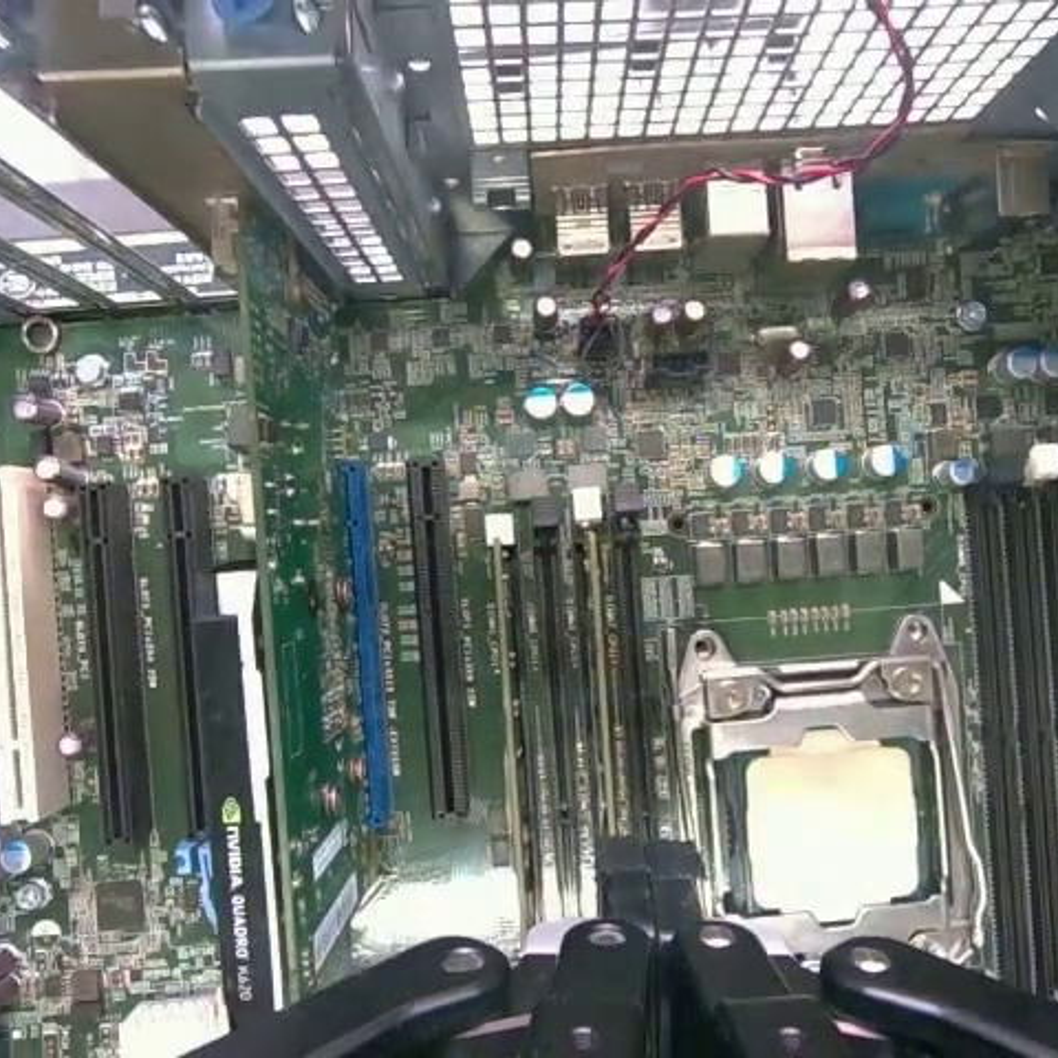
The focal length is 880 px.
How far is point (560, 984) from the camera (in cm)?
10.4
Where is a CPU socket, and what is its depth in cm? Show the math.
Location: (834, 818)
Edges: (689, 806), (963, 786)
Apparent span = sqrt((963 - 689)**2 + (806 - 786)**2) = 275 px
Actual span ~ 7.3 cm
Distance from the camera = focal length * actual span / apparent span = 880 * 7.3 / 275 = 23.4 cm
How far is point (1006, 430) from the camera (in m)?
0.227
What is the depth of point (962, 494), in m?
0.229
